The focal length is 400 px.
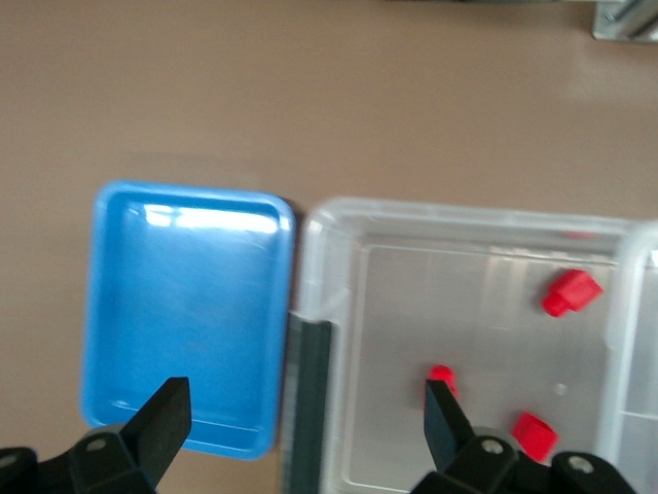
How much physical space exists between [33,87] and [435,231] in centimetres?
57.0

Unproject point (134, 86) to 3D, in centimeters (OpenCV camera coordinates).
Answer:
(-26.2, -21.8, 52.3)

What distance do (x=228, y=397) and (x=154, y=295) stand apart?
0.167 m

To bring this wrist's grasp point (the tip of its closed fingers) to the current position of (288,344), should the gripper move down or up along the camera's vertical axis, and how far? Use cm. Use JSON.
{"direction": "down", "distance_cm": 5.4}

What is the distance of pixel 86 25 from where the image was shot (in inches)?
20.81

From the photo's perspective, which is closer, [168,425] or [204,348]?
[168,425]

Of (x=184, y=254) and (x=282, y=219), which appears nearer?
(x=282, y=219)

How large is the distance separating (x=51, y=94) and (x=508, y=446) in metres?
0.665

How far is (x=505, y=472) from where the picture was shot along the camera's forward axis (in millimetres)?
95

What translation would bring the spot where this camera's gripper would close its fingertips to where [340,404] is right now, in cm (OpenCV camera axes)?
(2.1, 13.3, 34.1)

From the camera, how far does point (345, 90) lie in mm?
489

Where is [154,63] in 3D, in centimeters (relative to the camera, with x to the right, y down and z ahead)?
(-23.3, -24.7, 51.9)

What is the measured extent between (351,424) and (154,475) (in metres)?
0.416

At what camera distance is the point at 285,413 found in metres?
0.509

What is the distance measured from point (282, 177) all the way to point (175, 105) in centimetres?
17.3

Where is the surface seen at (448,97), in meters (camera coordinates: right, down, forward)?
(0.139, -0.184, 0.475)

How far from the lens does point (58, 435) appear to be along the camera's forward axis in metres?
0.557

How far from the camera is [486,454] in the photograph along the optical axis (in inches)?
3.99

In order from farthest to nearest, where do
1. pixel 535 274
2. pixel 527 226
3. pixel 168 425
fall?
pixel 535 274 → pixel 527 226 → pixel 168 425

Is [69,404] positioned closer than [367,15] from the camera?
No

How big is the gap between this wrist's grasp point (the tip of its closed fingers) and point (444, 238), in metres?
0.323

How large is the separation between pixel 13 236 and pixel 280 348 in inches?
16.23

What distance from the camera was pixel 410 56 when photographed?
1.569 ft

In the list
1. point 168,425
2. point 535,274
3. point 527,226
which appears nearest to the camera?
point 168,425

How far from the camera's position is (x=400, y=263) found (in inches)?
19.22

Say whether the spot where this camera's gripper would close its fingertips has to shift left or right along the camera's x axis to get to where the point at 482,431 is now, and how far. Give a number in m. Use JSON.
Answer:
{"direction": "right", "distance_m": 0.055}

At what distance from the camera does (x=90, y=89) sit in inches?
20.90
